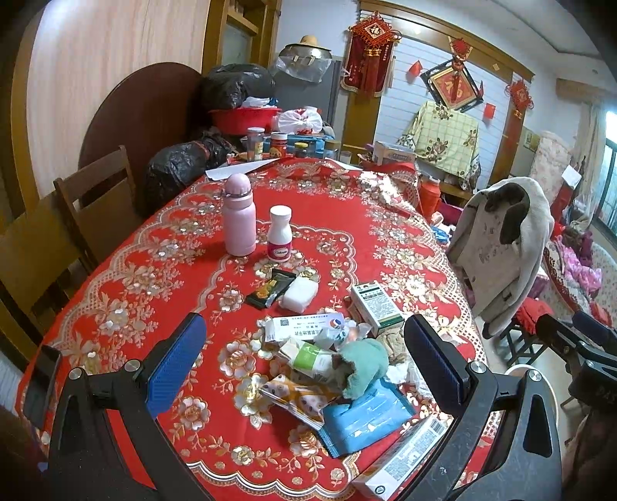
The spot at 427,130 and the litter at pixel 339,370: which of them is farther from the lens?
the spot at 427,130
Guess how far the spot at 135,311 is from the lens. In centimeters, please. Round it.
33 cm
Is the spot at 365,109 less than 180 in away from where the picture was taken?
yes
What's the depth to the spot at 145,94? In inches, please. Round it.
30 in
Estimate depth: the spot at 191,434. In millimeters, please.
200 mm
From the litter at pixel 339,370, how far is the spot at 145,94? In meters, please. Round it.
1.32 m
